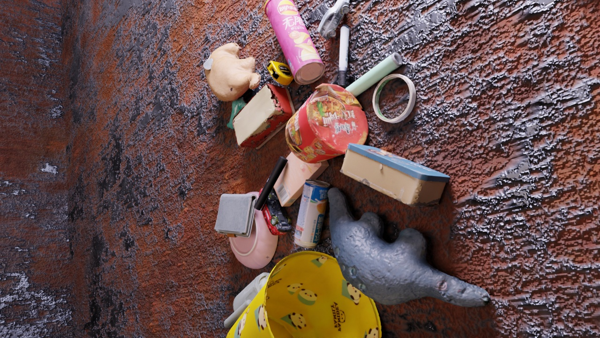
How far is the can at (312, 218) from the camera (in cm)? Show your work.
Edges: (318, 180), (304, 247)
Real span ≈ 14.2 cm
Span in the image = √((318 - 304)² + (247 - 180)²) = 68 px
Focal length ≈ 430 px
Distance from the camera = focal length × real span / span in the image = 430 × 14.2 / 68 = 89.8 cm
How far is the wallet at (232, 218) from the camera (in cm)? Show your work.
Edges: (234, 193), (234, 237)
Real span ≈ 10.5 cm
Span in the image = 237 - 193 = 44 px
Distance from the camera = focal length × real span / span in the image = 430 × 10.5 / 44 = 102.6 cm
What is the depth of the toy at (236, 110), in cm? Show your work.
Edges: (242, 97), (227, 127)
Real span ≈ 8.7 cm
Span in the image = √((242 - 227)² + (127 - 97)²) = 34 px
Distance from the camera = focal length × real span / span in the image = 430 × 8.7 / 34 = 110.0 cm
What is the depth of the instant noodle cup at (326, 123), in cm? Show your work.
Edges: (285, 127), (368, 127)
Real span ≈ 15.9 cm
Span in the image = 368 - 285 = 83 px
Distance from the camera = focal length × real span / span in the image = 430 × 15.9 / 83 = 82.4 cm
